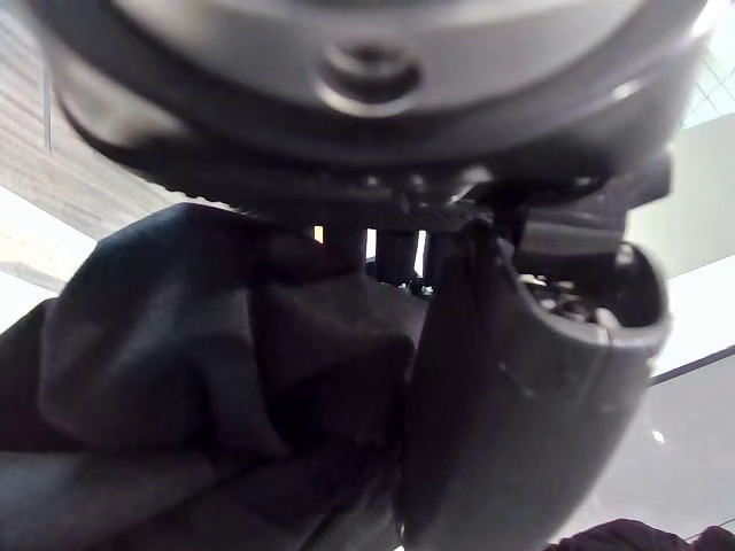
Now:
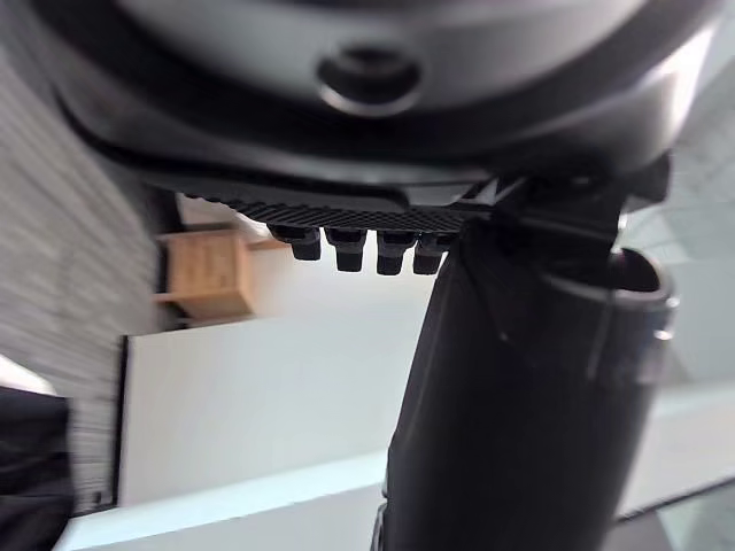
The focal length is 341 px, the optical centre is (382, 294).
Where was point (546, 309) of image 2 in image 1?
moved
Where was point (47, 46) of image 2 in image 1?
on the gripper
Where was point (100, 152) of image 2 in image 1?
on the gripper
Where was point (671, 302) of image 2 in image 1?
moved
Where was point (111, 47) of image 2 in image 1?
on the gripper
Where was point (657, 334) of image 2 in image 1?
moved
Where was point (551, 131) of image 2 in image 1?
on the gripper
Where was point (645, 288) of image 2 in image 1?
on the gripper
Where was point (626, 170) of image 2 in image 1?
on the gripper
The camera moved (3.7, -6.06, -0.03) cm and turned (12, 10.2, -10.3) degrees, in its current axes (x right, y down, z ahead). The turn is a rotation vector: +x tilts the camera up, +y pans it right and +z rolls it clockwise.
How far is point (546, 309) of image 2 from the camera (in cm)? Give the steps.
In image 1: it moved, so can't triangulate
Depth ≈ 5.3 cm
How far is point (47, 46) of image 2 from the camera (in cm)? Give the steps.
In image 1: it moves with the camera, so can't triangulate
Depth ≈ 3.9 cm
